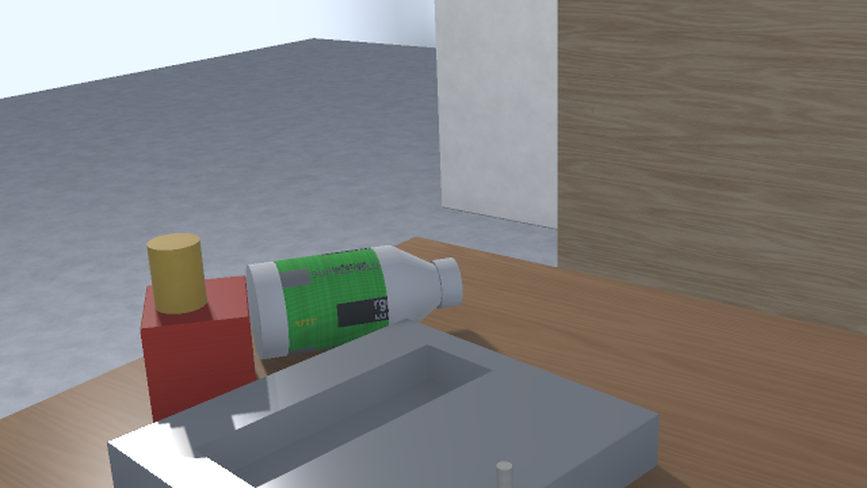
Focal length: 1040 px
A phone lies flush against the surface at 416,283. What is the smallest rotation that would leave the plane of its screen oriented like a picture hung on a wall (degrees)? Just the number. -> 23
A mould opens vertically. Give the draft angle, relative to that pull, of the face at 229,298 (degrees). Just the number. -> 90
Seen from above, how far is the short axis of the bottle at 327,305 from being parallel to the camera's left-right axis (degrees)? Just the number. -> 73
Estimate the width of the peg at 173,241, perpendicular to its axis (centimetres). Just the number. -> 2.7
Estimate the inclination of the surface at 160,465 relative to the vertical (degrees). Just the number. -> 90
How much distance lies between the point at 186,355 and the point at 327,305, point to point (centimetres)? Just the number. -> 9.6
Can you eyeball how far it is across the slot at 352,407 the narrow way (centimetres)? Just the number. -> 4.8
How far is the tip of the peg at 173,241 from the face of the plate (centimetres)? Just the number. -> 3.5
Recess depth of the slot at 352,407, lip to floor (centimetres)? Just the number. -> 2.0
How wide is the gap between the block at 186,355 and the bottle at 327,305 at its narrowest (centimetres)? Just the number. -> 0.5
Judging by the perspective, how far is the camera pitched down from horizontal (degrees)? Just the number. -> 19
